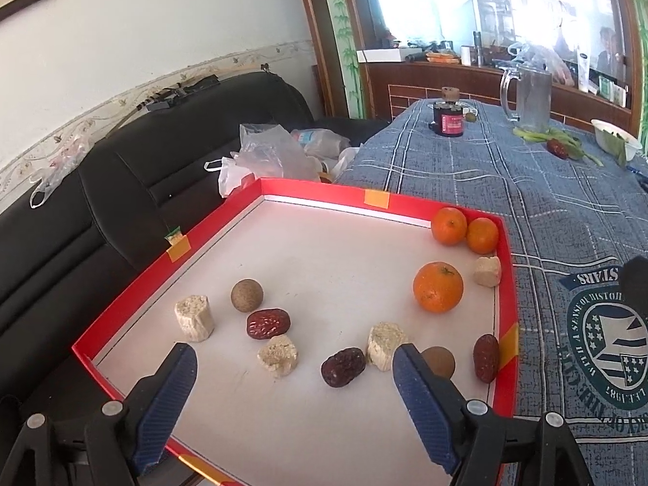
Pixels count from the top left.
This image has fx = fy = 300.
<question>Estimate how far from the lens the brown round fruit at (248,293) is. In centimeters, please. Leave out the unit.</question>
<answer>20.0</answer>
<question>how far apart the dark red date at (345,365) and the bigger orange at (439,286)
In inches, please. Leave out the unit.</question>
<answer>3.1</answer>
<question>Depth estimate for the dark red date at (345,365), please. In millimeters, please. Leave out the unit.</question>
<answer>153</answer>
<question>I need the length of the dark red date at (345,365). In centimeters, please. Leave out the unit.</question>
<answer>2.6</answer>
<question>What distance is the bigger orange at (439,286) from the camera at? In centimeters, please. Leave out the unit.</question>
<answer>17.4</answer>
